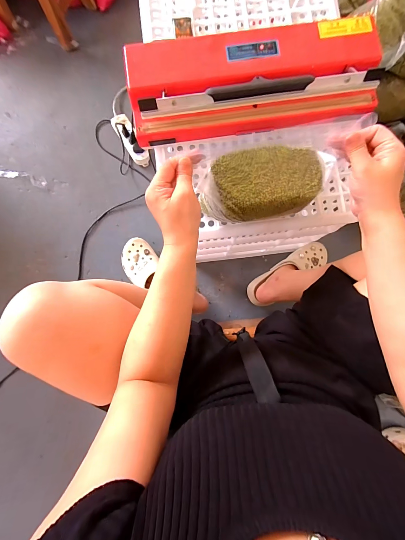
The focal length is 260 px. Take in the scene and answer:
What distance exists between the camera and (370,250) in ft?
1.163

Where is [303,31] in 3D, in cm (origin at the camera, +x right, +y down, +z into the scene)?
(17.0, -40.3, 43.4)

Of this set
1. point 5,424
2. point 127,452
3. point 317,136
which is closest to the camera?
point 127,452

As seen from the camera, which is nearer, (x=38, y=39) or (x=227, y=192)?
(x=227, y=192)

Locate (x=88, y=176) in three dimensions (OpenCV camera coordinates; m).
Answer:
(-0.366, -0.300, 0.826)

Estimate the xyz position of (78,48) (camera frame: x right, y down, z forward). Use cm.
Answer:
(-42.8, -76.4, 88.9)

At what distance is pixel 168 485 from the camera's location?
197mm

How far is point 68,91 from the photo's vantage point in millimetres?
855

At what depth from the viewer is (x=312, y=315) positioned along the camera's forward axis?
491 millimetres

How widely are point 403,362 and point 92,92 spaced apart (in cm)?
107.8

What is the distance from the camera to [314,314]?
48.8cm

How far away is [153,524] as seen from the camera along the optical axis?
17.3 centimetres

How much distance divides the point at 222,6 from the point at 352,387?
0.775 m

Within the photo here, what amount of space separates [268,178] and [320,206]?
16.2 cm

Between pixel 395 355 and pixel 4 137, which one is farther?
pixel 4 137

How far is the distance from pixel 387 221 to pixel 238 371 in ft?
0.929

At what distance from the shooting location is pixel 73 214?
0.831 meters

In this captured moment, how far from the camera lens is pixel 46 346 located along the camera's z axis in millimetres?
340

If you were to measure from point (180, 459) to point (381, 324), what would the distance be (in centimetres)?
30.8

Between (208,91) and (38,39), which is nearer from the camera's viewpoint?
(208,91)

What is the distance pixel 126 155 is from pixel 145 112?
44.6 centimetres

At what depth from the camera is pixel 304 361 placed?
0.420 metres

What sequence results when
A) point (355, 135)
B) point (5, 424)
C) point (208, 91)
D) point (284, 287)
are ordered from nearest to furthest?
point (355, 135) < point (208, 91) < point (284, 287) < point (5, 424)
